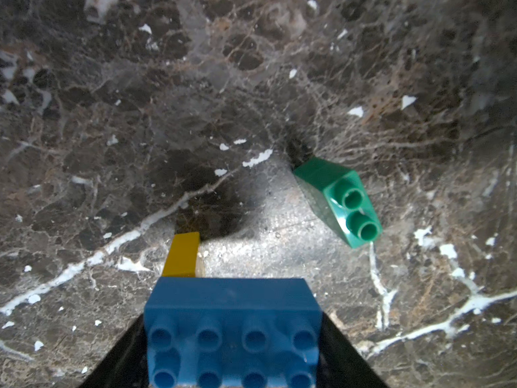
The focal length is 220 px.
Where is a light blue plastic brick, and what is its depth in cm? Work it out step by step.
Pixel: (233, 332)
Endpoints: (146, 334), (318, 336)
Span in the image = √((318 − 146)² + (336 − 334)²) = 172 px
Actual span ≈ 5.8 cm
Depth = focal length × actual span / span in the image = 220 × 5.8 / 172 = 7.4 cm
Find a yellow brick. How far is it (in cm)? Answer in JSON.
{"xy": [182, 265], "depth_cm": 10.7}
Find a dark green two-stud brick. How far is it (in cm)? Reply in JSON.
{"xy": [331, 185], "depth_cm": 9.3}
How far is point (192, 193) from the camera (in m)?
0.13
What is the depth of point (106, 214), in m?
0.13
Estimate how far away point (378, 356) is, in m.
0.17
